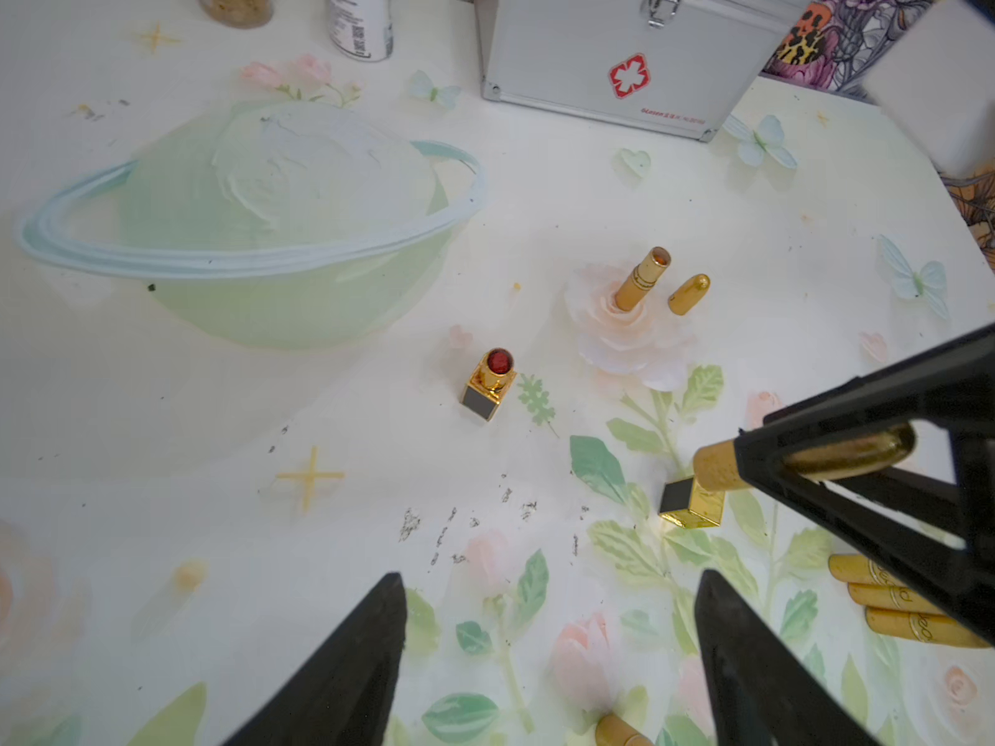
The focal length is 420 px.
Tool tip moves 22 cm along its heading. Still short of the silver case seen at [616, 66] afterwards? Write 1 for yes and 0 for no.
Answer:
1
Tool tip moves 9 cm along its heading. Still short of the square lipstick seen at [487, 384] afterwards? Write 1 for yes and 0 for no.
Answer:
1
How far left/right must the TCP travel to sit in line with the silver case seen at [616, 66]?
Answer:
2.1 in right.
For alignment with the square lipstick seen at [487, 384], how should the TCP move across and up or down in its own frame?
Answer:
1.5 in left, 1.2 in down.
